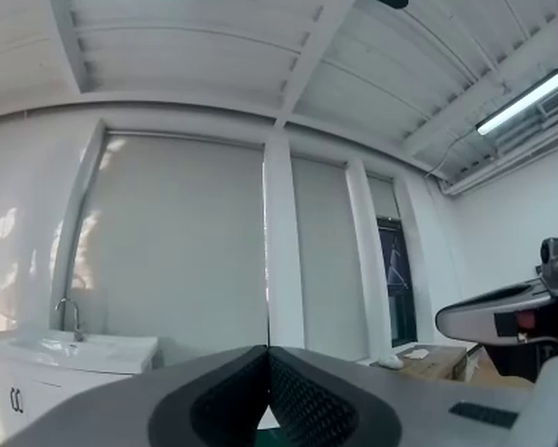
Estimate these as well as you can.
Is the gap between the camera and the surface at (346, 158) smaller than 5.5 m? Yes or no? Yes.
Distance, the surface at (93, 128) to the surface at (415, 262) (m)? 3.68 m.
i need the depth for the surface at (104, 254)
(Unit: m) 1.20 m.
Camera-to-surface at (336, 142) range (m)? 2.26 m.
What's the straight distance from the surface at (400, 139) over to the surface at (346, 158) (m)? 0.90 m.
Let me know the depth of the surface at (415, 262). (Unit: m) 2.32 m.
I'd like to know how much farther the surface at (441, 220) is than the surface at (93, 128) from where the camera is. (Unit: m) 1.36 m.
